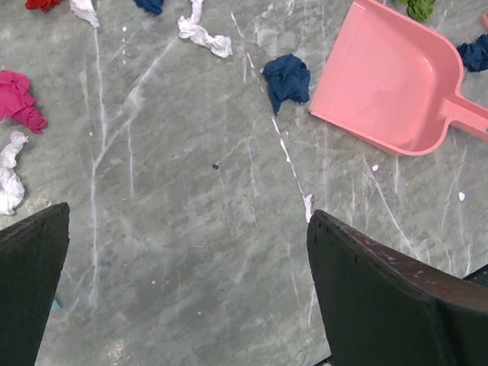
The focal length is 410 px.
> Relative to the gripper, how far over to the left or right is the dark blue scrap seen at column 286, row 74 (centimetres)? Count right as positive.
+8
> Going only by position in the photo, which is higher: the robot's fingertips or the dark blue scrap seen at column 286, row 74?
the dark blue scrap seen at column 286, row 74
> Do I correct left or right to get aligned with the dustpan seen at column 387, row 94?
right
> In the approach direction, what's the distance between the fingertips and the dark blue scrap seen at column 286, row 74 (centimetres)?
22
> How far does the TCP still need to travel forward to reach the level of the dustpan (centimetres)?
24
